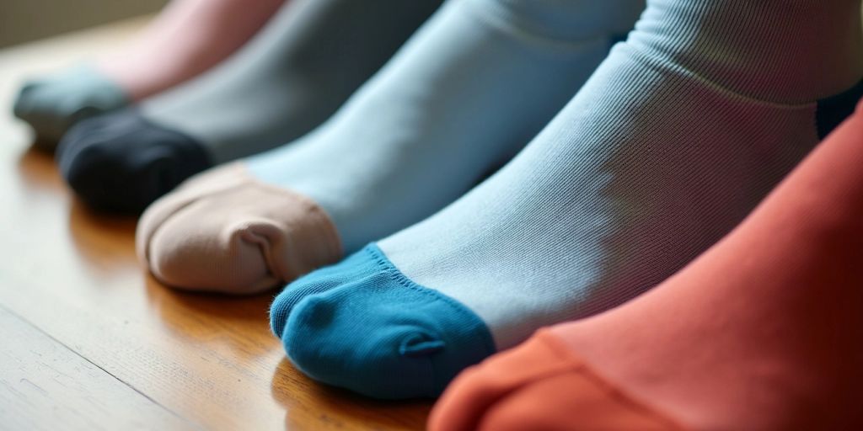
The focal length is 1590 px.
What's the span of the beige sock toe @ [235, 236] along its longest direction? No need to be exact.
9 cm
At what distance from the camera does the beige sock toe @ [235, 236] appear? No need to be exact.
69 cm
